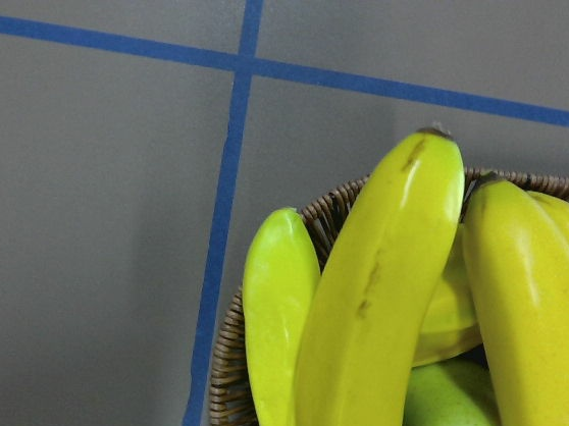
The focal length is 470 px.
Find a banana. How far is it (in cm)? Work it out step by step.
Location: (391, 249)
Edges: (313, 298), (422, 319)
Size in the image = √((422 - 313)² + (319 - 298)²) = 111 px
Real size ≈ 4.3 cm
Depth = focal length · real size / size in the image = 470 · 4.3 / 111 = 18.2 cm
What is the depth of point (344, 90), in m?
0.28
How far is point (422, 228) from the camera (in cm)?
16.8
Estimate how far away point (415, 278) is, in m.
0.17
